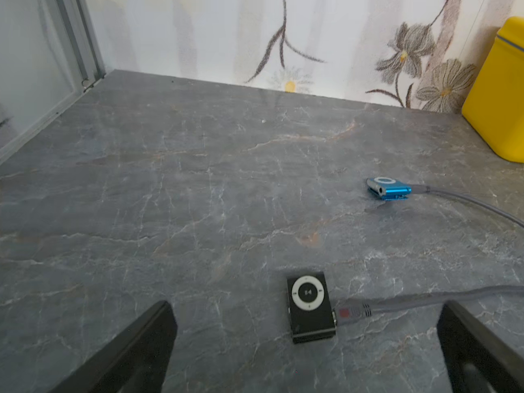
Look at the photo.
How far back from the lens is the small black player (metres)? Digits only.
0.181

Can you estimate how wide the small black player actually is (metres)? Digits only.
0.028

